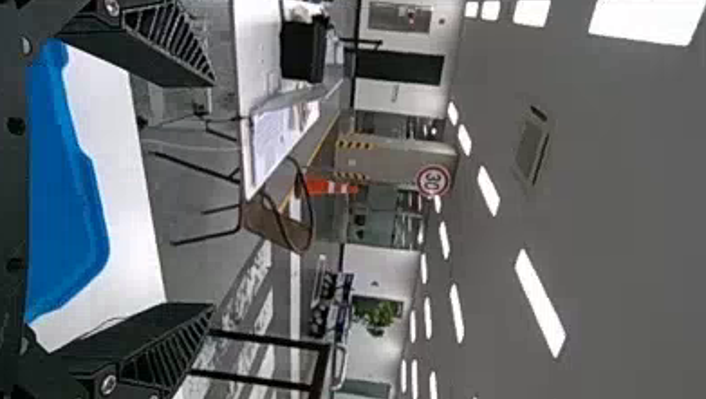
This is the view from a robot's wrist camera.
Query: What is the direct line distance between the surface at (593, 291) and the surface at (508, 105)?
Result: That's roughly 3.18 metres.
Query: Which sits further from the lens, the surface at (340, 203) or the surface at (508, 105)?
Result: The farther one is the surface at (340, 203).
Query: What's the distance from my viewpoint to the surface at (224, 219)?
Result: 2.93 metres or so.
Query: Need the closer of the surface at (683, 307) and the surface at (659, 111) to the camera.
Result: The surface at (683, 307) is closest.
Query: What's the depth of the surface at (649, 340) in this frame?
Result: 2.21 metres from the camera.
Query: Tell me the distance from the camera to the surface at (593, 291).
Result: 2.82 metres or so.
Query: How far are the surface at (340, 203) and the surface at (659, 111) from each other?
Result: Just about 8.57 metres.
